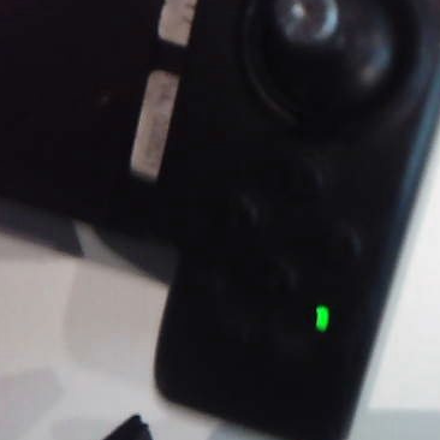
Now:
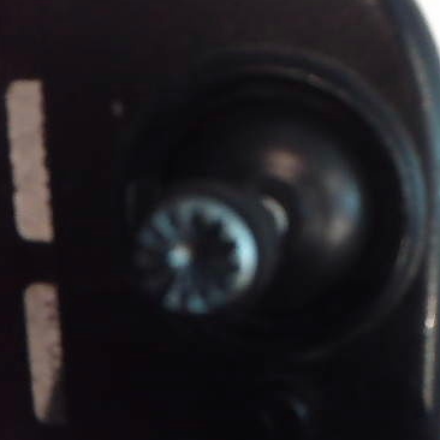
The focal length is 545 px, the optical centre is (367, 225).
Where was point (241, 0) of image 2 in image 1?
out of view
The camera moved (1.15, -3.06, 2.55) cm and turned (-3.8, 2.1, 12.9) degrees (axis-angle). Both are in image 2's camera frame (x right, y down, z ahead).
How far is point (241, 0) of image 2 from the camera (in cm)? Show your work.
In image 1: out of view, so can't triangulate
Depth ≈ 5.7 cm
